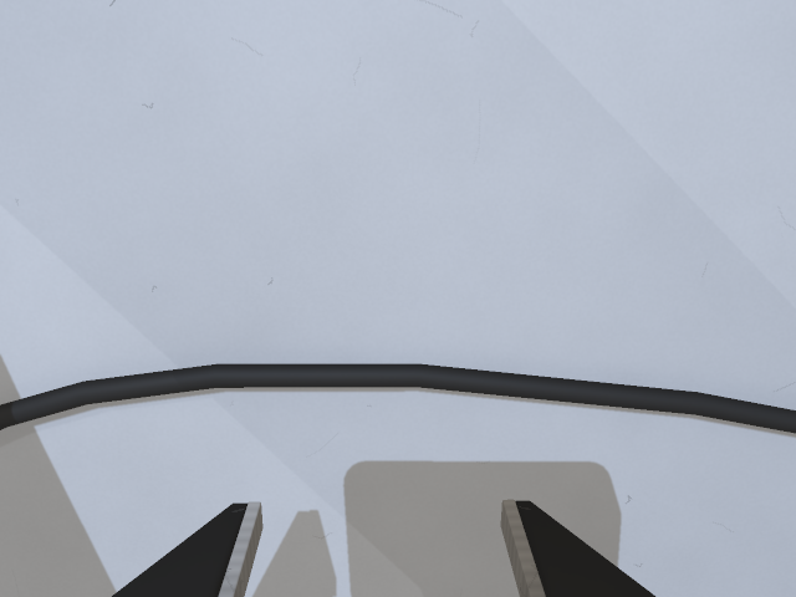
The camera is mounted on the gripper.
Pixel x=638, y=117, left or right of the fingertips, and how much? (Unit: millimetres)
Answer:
52 mm right
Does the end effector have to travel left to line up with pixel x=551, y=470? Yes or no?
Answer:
No
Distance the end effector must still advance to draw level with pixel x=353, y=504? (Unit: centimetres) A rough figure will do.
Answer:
4 cm
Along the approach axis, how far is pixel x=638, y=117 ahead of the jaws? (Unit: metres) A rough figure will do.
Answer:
0.04 m
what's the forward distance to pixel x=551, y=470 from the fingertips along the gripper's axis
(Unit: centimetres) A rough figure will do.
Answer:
4 cm
